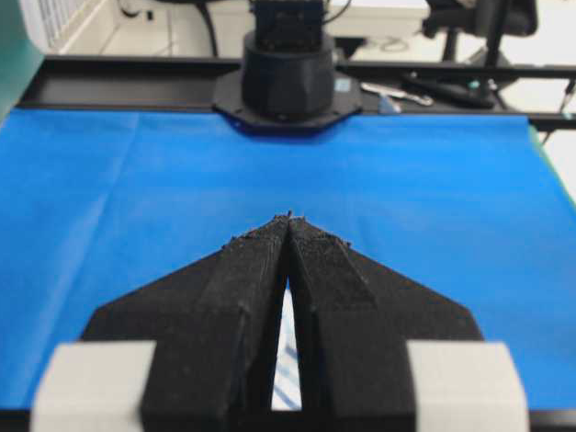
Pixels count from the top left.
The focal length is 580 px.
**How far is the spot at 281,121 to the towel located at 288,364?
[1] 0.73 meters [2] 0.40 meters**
2

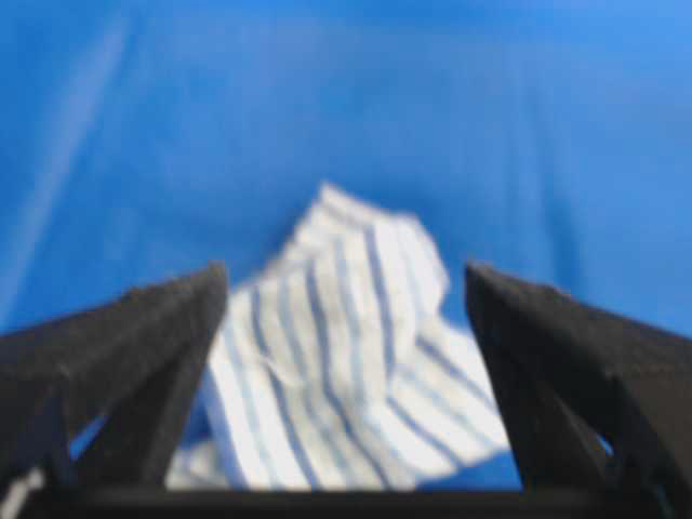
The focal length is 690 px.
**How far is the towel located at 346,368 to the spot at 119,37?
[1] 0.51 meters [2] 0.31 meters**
2

